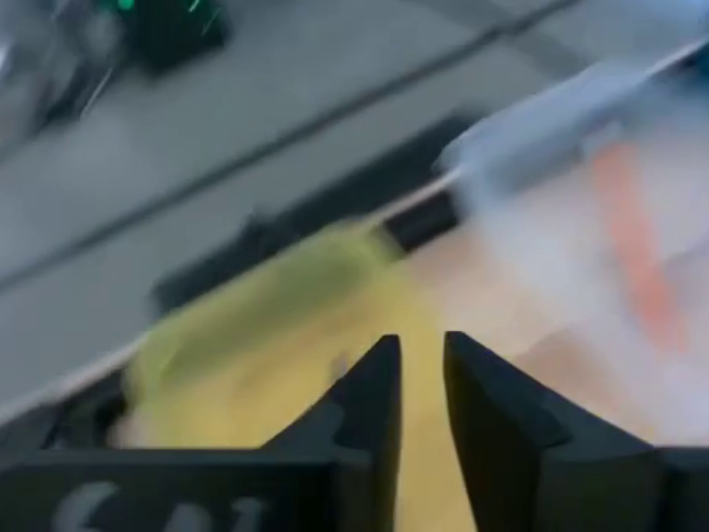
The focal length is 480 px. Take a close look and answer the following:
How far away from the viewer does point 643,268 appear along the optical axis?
0.263m

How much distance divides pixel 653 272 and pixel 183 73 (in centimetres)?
237.0

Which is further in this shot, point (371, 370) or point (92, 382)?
point (92, 382)

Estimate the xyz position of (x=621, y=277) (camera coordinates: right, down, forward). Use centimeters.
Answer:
(15.0, 0.6, 26.2)

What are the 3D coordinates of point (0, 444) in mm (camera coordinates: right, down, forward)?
(-189, 95, 261)

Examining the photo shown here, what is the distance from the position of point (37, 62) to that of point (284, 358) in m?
2.910

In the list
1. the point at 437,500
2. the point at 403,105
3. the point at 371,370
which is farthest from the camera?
the point at 403,105

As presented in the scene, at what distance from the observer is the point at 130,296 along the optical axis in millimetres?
1485

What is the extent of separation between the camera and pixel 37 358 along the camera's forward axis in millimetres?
1408

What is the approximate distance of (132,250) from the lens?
160.2 cm

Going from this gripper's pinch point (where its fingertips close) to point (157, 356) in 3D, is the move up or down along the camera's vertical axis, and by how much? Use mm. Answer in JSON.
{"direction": "down", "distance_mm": 25}

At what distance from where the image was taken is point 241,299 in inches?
9.58

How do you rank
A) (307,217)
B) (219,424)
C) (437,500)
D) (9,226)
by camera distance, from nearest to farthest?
(437,500)
(219,424)
(307,217)
(9,226)

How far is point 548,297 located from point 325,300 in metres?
0.126

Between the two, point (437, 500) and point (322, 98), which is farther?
point (322, 98)

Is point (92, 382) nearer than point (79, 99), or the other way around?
point (92, 382)

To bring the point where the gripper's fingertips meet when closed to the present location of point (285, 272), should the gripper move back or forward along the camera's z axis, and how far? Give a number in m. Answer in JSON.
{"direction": "forward", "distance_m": 0.135}

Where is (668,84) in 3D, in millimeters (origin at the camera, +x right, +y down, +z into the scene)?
(223, -128, 328)

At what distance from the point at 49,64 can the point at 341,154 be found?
181.0 centimetres

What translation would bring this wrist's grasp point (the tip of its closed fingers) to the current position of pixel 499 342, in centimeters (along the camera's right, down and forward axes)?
(6.3, 2.1, 14.4)

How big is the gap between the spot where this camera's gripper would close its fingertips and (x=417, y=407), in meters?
0.144

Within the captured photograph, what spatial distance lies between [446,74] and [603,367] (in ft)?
5.723

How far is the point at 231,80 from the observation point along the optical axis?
6.900 ft

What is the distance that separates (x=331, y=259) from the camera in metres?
0.249

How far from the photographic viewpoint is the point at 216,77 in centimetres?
215.0

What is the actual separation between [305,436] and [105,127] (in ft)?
7.928

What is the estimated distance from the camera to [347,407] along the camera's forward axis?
69mm
